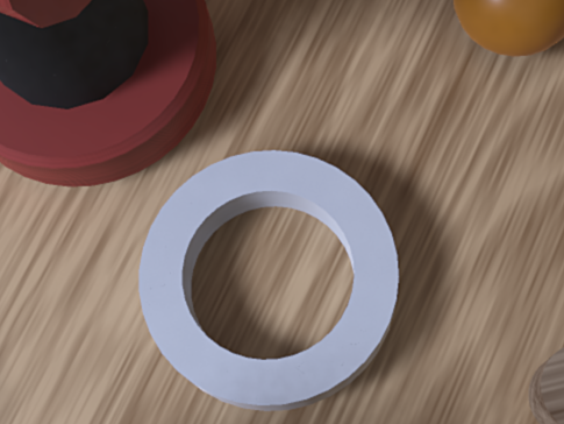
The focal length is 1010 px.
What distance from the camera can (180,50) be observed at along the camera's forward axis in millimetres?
465

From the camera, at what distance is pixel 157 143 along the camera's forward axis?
18.42 inches

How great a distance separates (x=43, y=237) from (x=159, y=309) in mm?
78

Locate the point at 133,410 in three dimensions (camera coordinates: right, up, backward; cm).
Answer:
(-6.7, -8.9, -45.4)

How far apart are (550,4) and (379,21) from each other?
9.1cm

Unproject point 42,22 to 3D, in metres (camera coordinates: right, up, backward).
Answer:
(-0.078, 0.062, -0.330)

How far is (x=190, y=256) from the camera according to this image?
0.458 metres

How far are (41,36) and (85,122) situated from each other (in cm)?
6.8

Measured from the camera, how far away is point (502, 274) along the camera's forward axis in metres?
0.458

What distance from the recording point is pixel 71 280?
0.474 m

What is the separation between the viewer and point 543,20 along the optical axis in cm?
44.4

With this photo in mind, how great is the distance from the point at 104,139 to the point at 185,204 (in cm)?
4.7

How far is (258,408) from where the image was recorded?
0.440 meters

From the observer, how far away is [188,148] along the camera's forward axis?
48.8 centimetres

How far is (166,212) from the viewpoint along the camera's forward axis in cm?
45.4

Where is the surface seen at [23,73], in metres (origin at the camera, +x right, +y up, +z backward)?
(-0.109, 0.058, -0.427)
